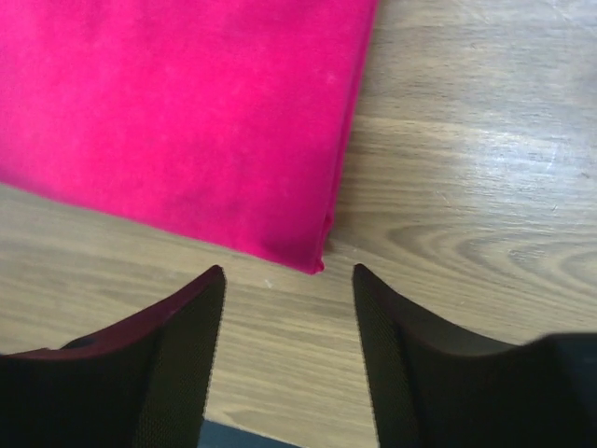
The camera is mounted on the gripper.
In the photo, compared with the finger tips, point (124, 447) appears lower.
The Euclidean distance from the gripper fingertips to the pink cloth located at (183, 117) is 8.0 cm.
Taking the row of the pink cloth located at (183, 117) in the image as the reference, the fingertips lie below it.
